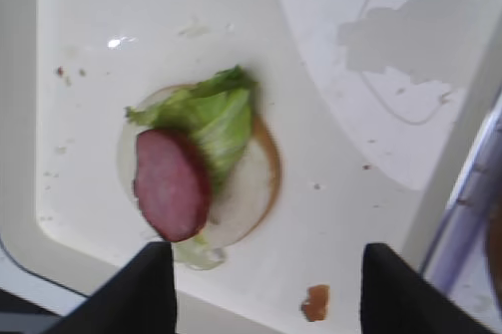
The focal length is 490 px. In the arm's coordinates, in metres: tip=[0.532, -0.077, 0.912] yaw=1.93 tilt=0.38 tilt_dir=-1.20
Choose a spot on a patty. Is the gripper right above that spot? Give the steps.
Patty: pixel (172, 183)
Spot straight below the gripper: (369, 118)
Offset right in the image: about -0.087 m
Offset up in the image: about -0.032 m
Image right, in the arm's axes = (cos(yaw), sin(yaw)) = (cos(1.93), sin(1.93)) = (-0.352, 0.936)
Image up, in the arm's axes = (-sin(yaw), cos(yaw)) = (-0.936, -0.352)
Move = offset right * image right + offset up * image up = -0.087 * (-0.352, 0.936) + (-0.032) * (-0.936, -0.352) = (0.061, -0.070) m
New position = tip + move = (0.532, -0.077) + (0.061, -0.070) = (0.593, -0.147) m
Length of the move = sqrt(0.061^2 + (-0.070)^2) = 0.093 m
Lined up (within 0.02 m)? 0.093 >= 0.02, so no
